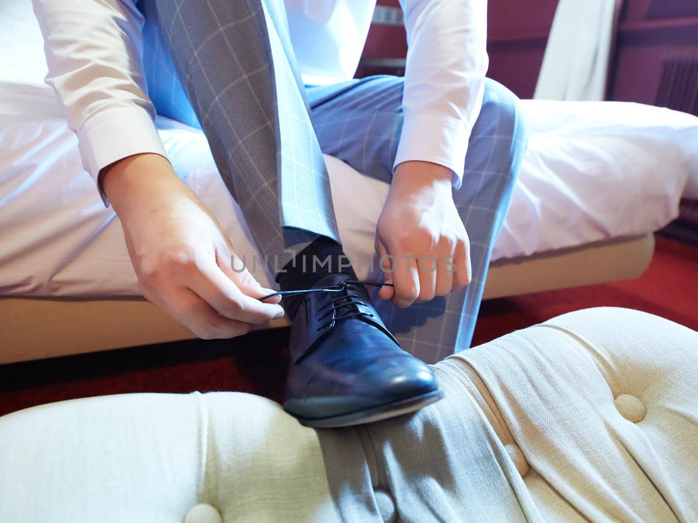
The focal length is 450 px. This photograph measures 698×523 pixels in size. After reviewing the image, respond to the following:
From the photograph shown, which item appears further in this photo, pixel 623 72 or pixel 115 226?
pixel 623 72

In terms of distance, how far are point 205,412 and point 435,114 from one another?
42 cm

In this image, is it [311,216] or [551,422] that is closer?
[551,422]

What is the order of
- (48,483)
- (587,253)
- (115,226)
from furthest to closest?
(587,253) > (115,226) > (48,483)

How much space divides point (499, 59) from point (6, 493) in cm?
266

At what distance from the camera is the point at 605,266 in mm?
994

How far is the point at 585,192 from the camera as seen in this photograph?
2.76 feet

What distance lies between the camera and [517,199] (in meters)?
0.78

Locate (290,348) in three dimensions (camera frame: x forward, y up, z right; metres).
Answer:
(0.49, -0.09, -0.06)

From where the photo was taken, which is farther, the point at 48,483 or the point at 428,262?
the point at 428,262

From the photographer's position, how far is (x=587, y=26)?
1861mm

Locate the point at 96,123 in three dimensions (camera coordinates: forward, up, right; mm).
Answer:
(457, 142, -258)

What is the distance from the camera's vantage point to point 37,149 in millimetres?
566

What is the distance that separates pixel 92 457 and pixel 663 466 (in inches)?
16.7

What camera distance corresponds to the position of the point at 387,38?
2.11 meters

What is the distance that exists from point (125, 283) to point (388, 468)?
45 cm

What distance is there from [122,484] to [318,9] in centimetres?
75

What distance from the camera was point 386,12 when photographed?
2046 millimetres

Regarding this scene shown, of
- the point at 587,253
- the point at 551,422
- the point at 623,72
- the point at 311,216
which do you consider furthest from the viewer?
the point at 623,72

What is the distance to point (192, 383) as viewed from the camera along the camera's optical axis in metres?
0.83

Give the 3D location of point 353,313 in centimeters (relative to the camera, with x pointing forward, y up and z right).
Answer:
(45, -5, 0)

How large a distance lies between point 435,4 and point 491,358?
48 cm

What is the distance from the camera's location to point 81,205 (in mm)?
565
